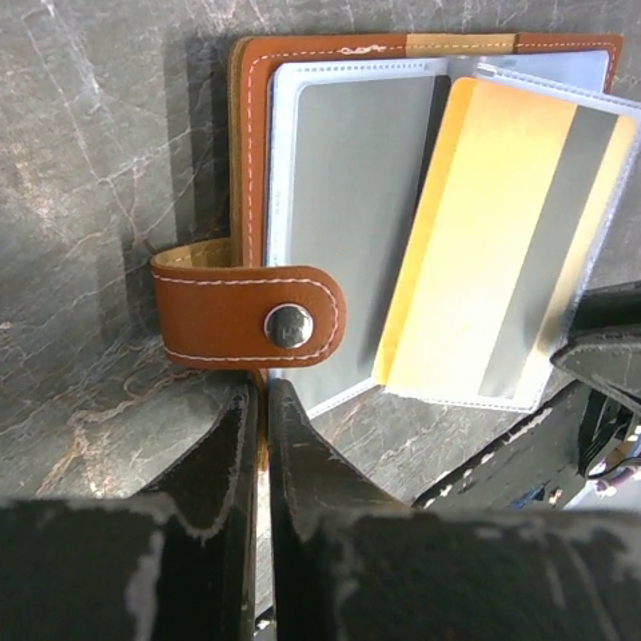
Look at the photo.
**Question:** How far off are the gripper fingertips from the card holder seen at (221,294) (cm)?
**Answer:** Approx. 4.3 centimeters.

